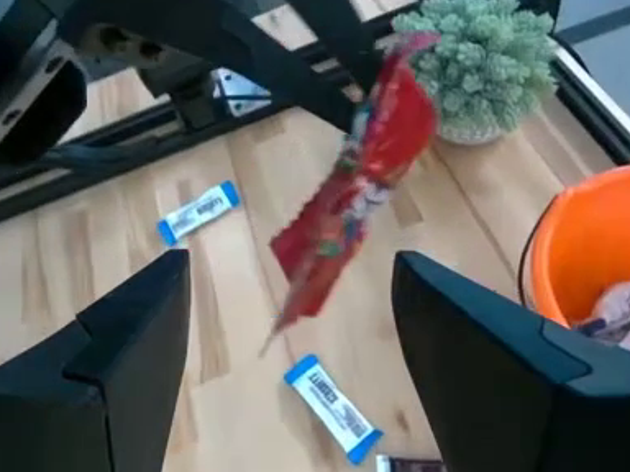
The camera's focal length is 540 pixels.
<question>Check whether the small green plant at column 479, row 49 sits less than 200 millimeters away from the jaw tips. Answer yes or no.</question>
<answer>No.</answer>
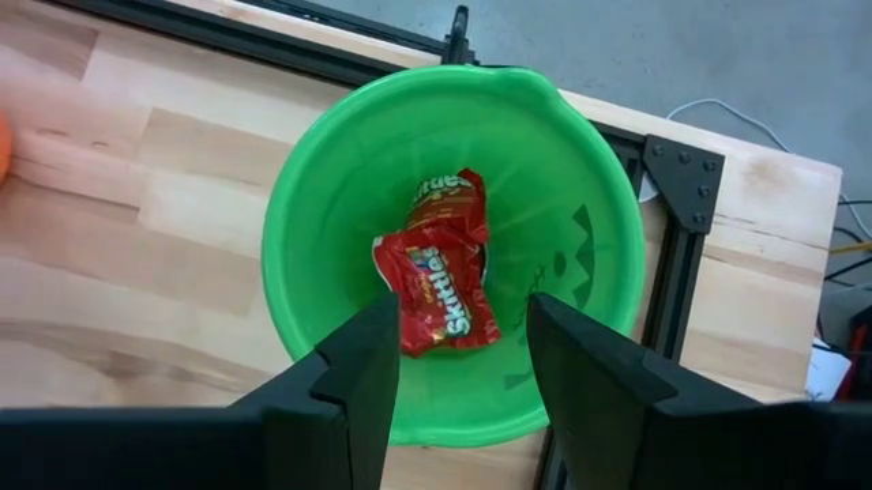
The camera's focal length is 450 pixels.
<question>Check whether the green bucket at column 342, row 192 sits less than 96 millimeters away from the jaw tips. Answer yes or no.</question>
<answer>No.</answer>
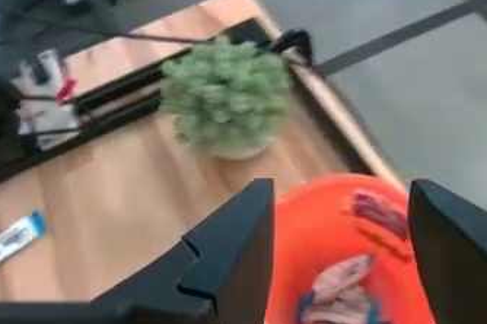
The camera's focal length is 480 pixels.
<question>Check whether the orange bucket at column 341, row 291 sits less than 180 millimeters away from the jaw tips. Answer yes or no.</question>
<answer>No.</answer>
